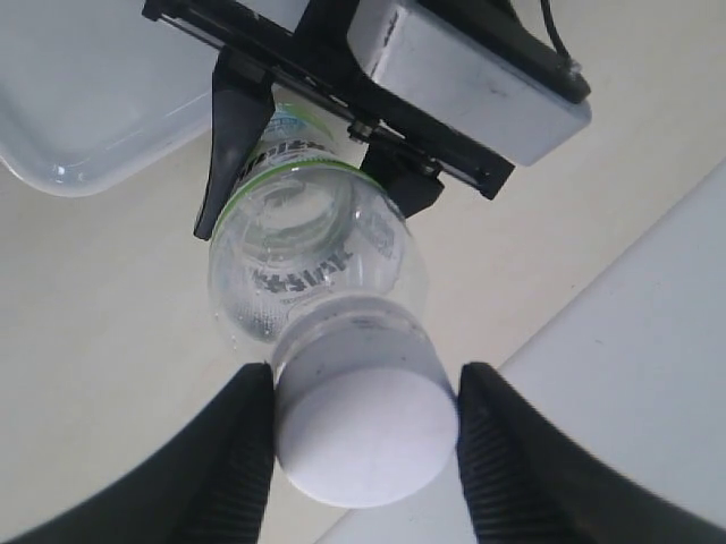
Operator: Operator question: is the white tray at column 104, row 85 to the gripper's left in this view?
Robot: yes
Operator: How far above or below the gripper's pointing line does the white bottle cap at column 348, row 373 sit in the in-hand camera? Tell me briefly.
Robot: Should be 1.8 cm up.
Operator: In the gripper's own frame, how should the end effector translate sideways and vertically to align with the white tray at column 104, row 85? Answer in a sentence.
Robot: Shift 12.8 cm left and 5.2 cm up.
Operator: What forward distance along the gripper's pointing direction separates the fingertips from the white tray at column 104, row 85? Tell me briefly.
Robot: Estimated 19.4 cm.
